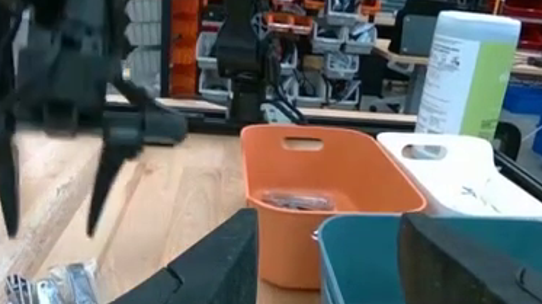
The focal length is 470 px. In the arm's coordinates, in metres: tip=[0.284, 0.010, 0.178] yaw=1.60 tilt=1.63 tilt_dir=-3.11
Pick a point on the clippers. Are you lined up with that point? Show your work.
Clippers: pixel (57, 297)
Where the gripper would land, going straight down: below the picture
Gap right in the picture ≈ -0.163 m
Gap up in the picture ≈ 0.200 m
Picture right, in the arm's axes = (cos(yaw), sin(yaw)) = (cos(1.60), sin(1.60)) = (-0.029, 1.000)
Picture up, in the arm's axes = (-sin(yaw), cos(yaw)) = (-1.000, -0.029)
Move = gap right · picture right + gap up · picture up = -0.163 · (-0.029, 1.000) + 0.200 · (-1.000, -0.029) = (-0.195, -0.169) m
Goal = tip + move = (0.284, 0.010) + (-0.195, -0.169) = (0.089, -0.159) m
Length of the move = √((-0.195)² + (-0.169)²) = 0.258 m
Lined up (within 0.02 m)? 0.258 ≥ 0.02, so no
